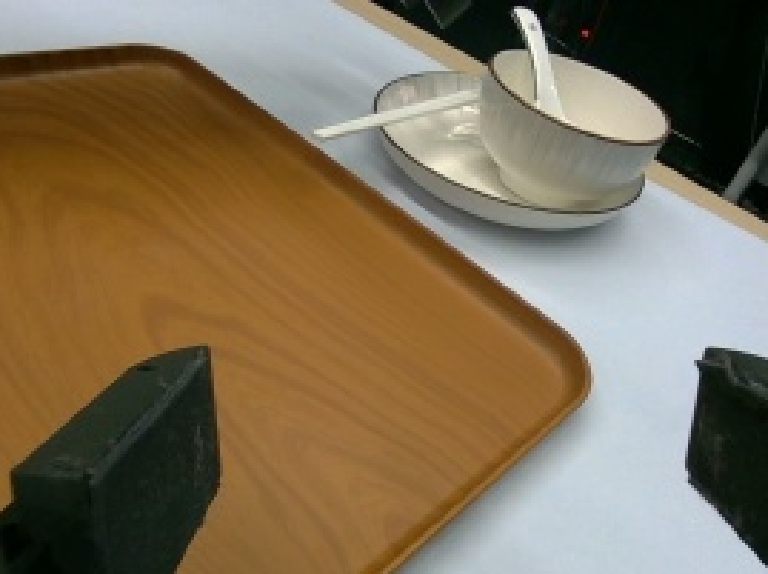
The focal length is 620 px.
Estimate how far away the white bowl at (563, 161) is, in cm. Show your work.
Actual size ≈ 10.0 cm
Opposite edges: (480, 106), (648, 162)
Size in the image = √((648 − 480)² + (162 − 106)²) = 177 px
Distance from the camera = focal length × actual size ÷ size in the image = 620 × 10.0 ÷ 177 = 35.0 cm
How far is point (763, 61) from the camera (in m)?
1.60
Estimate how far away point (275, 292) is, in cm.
28.5
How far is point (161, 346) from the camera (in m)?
0.25
